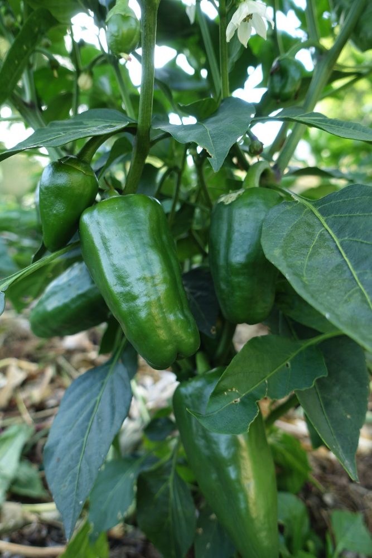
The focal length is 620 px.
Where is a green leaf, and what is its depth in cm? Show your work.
Position in the image: (84, 434)
Edge pixels: (67, 537), (111, 361)
Span in pixels = √((111 - 67)² + (537 - 361)²) = 181 px
Physical span ≈ 11.7 cm
Depth = focal length × physical span / span in pixels = 620 × 11.7 / 181 = 40.1 cm
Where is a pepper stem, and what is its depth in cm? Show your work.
Position in the image: (92, 147)
Edge pixels: (80, 159), (115, 132)
Span in pixels = √((115 - 80)² + (159 - 132)²) = 44 px
Physical span ≈ 2.7 cm
Depth = focal length × physical span / span in pixels = 620 × 2.7 / 44 = 38.0 cm
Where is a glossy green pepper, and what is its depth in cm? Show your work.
Position in the image: (140, 276)
Edge pixels: (108, 199), (173, 360)
Span in pixels = √((173 - 108)² + (360 - 199)²) = 174 px
Physical span ≈ 9.7 cm
Depth = focal length × physical span / span in pixels = 620 × 9.7 / 174 = 34.6 cm
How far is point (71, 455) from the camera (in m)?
0.393
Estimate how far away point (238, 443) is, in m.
0.396
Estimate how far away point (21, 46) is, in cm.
42.3
